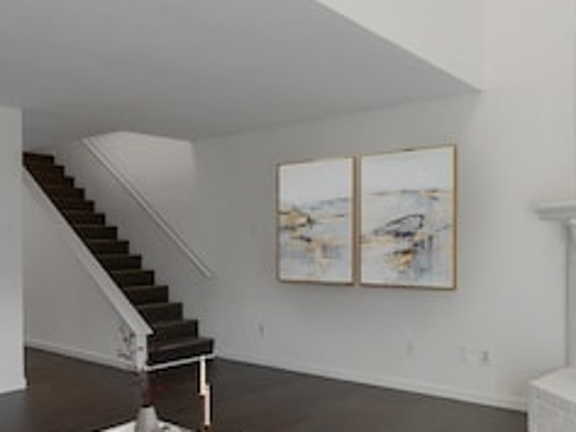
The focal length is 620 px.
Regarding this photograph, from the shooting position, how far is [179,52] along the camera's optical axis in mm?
3904

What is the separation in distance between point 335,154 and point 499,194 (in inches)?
60.4

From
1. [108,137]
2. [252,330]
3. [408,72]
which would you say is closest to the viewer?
[408,72]

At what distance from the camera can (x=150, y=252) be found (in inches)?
297

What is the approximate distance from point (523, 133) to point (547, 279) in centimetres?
110

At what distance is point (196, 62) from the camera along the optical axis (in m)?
4.11

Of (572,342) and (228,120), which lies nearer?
(572,342)

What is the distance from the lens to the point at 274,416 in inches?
179

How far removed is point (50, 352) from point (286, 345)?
285 cm

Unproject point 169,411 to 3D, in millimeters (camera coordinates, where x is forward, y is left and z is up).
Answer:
(4548, 900, -1469)

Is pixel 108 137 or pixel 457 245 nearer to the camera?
pixel 457 245

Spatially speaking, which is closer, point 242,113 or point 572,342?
point 572,342

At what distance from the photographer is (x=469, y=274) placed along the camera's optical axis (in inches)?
199

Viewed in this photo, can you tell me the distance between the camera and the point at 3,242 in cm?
528

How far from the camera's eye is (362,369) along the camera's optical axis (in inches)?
221

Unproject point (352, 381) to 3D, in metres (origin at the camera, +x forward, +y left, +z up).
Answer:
(5.60, -0.56, -1.51)

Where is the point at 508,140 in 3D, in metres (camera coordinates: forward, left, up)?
(4.89, -1.65, 0.56)

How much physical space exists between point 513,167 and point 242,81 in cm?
214

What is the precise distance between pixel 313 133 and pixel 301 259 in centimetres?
121

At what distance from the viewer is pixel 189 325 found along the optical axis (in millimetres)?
6825

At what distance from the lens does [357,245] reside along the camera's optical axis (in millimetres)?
5564

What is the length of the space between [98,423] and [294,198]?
2.71 meters

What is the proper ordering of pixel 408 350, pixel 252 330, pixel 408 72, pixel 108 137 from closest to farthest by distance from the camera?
pixel 408 72
pixel 408 350
pixel 252 330
pixel 108 137
